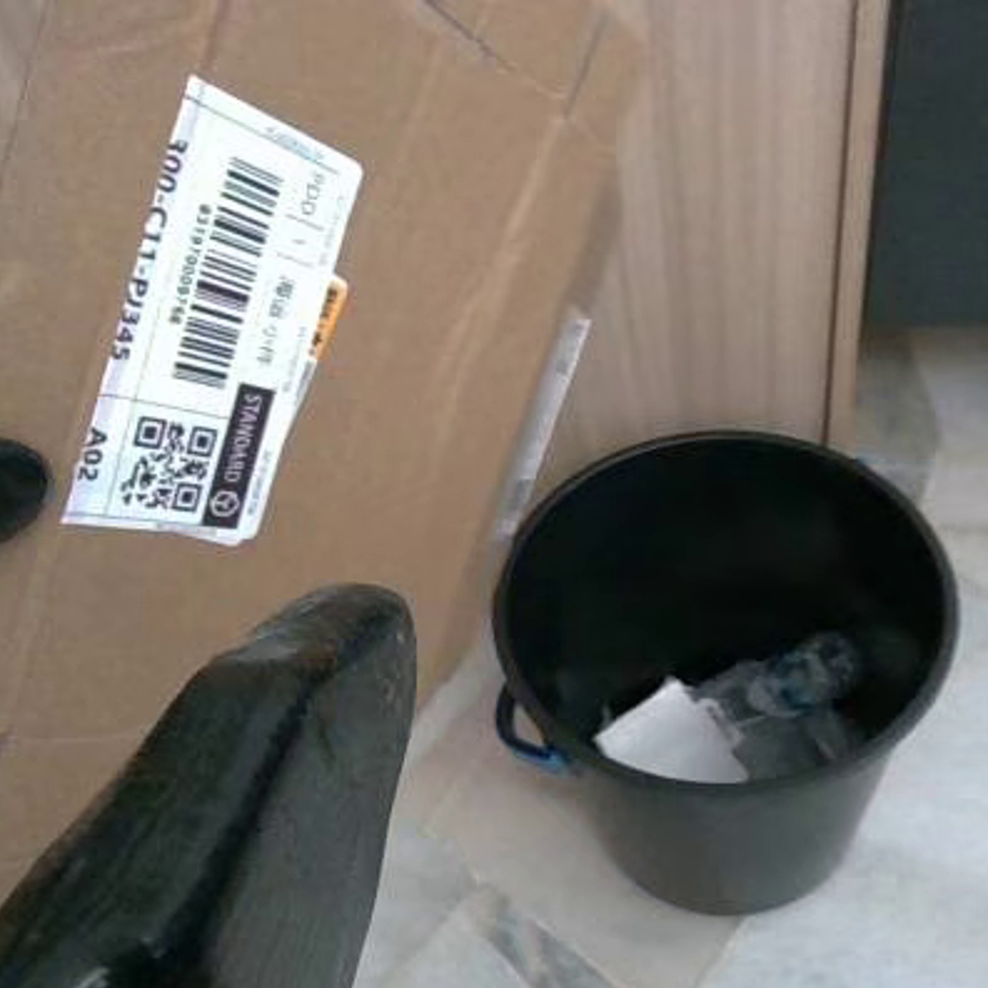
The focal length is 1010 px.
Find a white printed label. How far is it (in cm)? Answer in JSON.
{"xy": [253, 200], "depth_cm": 21.9}
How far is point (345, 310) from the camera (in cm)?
24.8
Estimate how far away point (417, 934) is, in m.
0.797
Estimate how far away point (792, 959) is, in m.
0.753
